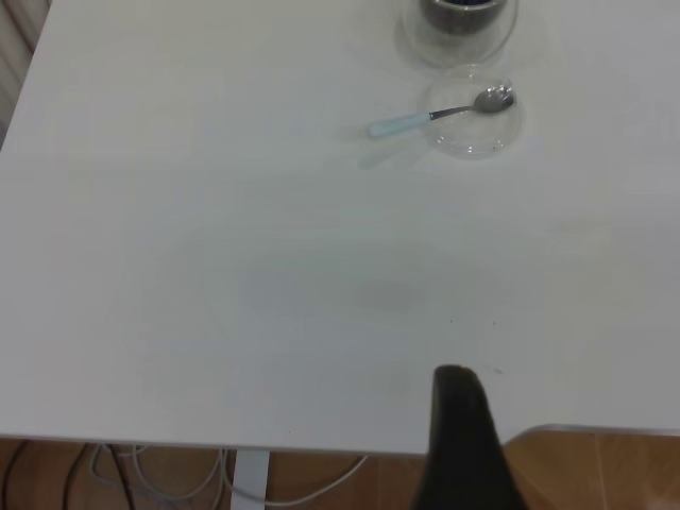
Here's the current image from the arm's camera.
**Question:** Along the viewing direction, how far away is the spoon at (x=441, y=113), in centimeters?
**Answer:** around 56.5 cm

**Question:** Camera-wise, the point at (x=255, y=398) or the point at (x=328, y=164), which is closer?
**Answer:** the point at (x=255, y=398)

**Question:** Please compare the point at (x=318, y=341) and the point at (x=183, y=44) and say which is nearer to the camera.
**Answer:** the point at (x=318, y=341)

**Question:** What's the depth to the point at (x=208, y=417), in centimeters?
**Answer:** around 46.2 cm

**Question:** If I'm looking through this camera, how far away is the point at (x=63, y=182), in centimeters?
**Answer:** around 54.6 cm

